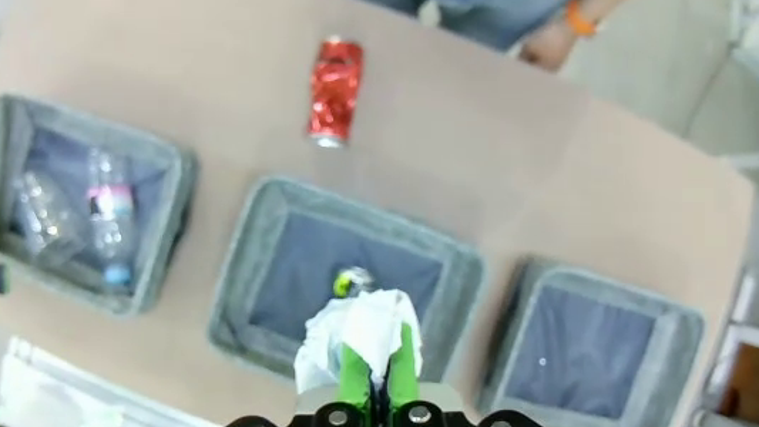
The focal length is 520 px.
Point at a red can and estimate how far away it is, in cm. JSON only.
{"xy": [338, 66], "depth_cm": 61.1}
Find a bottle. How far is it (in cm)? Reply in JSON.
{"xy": [110, 198], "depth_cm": 60.1}
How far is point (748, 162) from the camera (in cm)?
105.5
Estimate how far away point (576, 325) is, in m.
0.655
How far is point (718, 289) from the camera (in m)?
0.664
